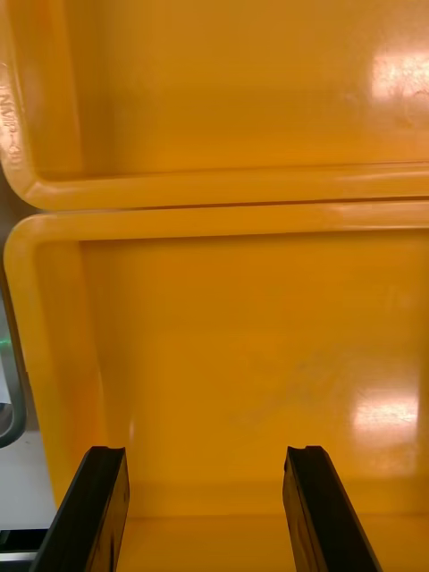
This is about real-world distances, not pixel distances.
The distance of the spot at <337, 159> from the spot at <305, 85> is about 0.05 metres.
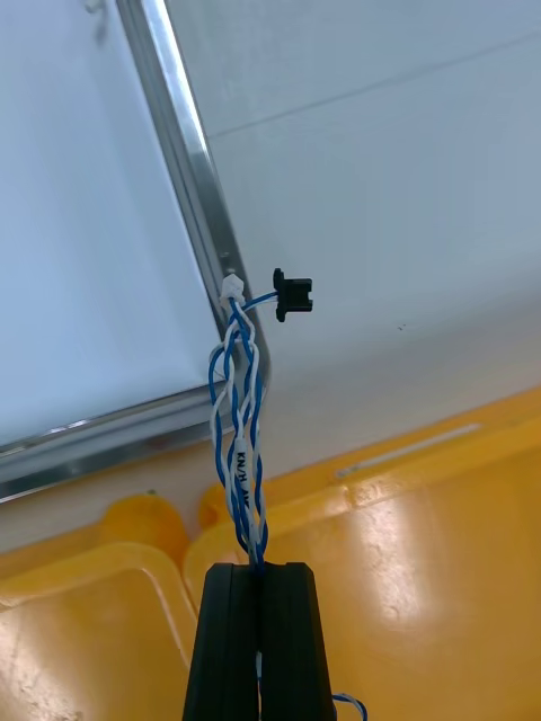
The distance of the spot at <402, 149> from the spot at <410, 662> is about 0.35 metres.
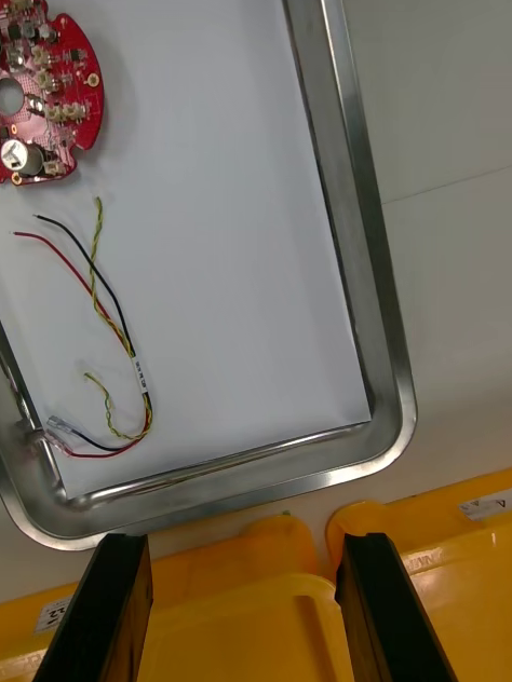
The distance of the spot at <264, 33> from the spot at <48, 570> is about 0.38 metres.
